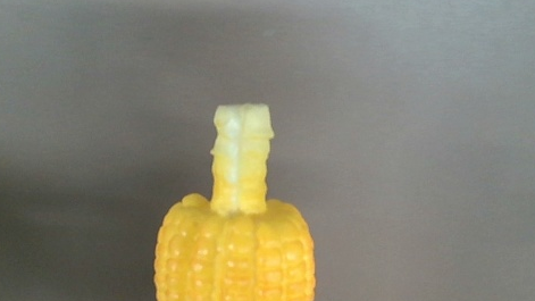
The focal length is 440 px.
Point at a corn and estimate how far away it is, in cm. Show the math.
Location: (233, 265)
Opposite edges: (156, 281), (314, 281)
Size in the image = 314 - 156 = 158 px
Real size ≈ 4.6 cm
Distance = focal length * real size / size in the image = 440 * 4.6 / 158 = 12.8 cm
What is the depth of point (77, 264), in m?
0.358
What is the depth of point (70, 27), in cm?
28.5
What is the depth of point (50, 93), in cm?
30.4
